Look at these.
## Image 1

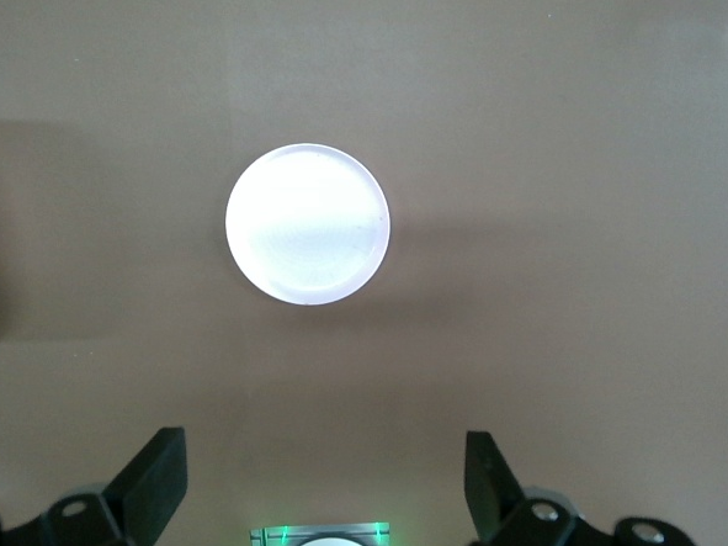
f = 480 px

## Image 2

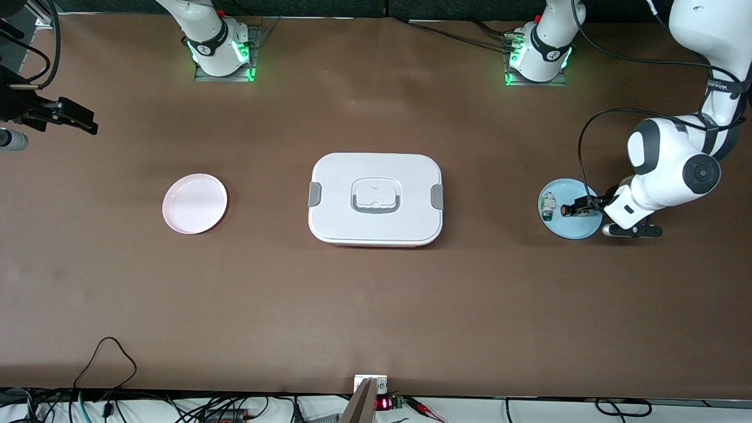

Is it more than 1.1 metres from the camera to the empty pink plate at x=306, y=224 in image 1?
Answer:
no
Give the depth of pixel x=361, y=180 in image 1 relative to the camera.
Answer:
0.536 metres
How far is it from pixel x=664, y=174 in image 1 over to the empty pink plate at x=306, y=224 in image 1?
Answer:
0.424 metres
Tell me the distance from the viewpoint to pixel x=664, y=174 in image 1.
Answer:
0.555 metres
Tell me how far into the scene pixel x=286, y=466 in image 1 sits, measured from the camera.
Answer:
0.644 metres
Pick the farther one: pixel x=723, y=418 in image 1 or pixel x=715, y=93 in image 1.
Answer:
pixel x=723, y=418 in image 1
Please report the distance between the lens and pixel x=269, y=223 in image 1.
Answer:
0.550 metres
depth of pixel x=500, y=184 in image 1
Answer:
0.552 metres
